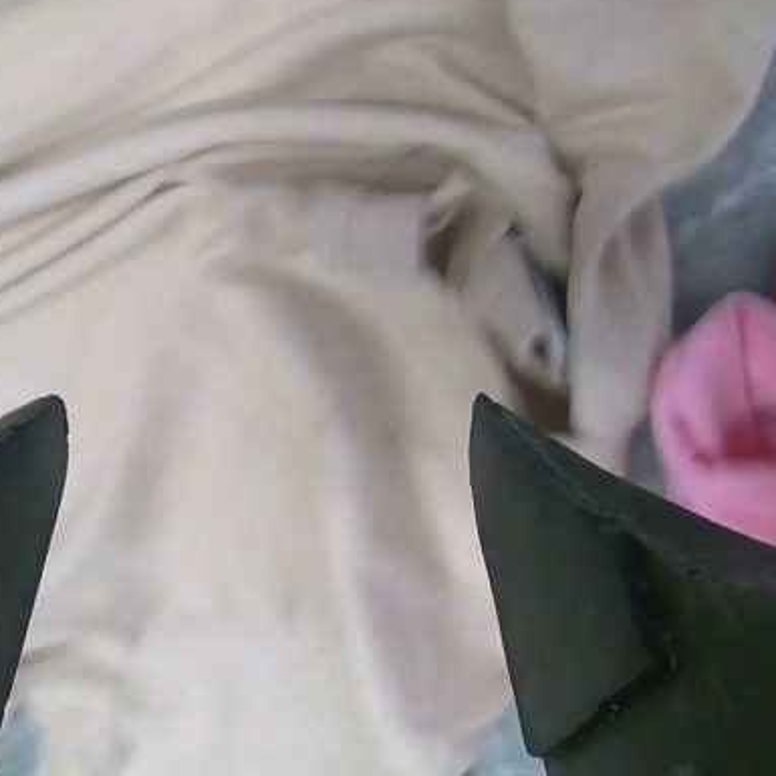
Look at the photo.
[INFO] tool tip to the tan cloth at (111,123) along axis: 0.11 m
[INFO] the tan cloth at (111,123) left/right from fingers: 0.05 m left
